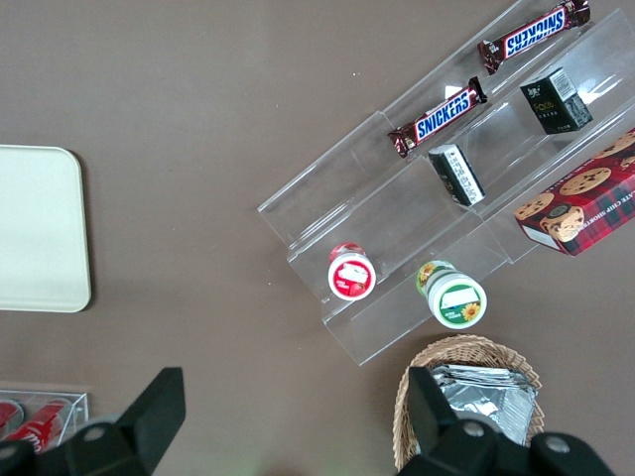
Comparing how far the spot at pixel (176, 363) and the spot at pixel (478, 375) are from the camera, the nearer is the spot at pixel (478, 375).
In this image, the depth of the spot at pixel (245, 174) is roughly 577mm.
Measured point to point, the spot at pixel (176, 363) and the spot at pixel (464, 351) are 468mm apart.
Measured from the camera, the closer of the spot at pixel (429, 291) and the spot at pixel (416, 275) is the spot at pixel (429, 291).
